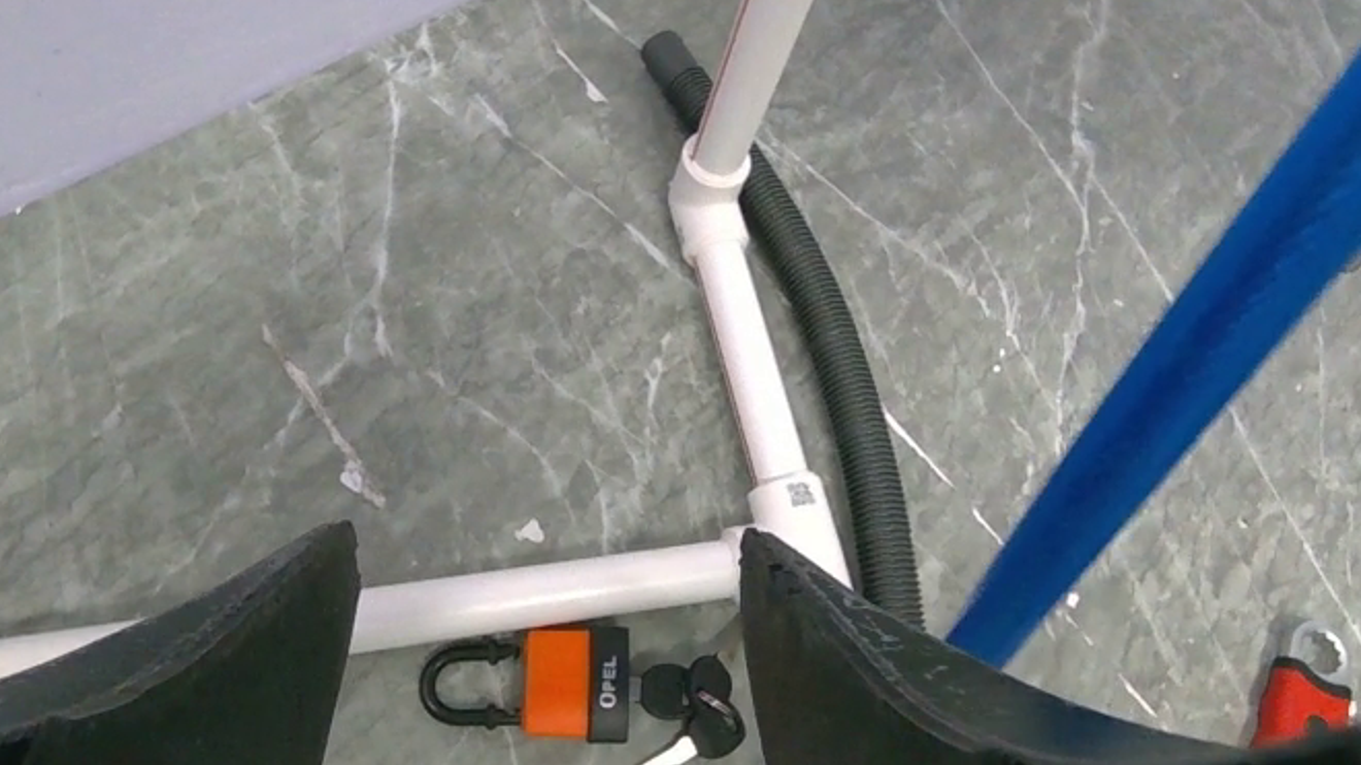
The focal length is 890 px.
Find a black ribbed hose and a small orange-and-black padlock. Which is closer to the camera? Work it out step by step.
Black ribbed hose: pixel (782, 234), depth ≈ 44.8 cm
Small orange-and-black padlock: pixel (576, 702), depth ≈ 35.1 cm
Comparison: 35.1 < 44.8
Closer to the camera: small orange-and-black padlock
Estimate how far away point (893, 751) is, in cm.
7.7
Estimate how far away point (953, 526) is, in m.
0.43
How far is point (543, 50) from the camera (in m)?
0.50
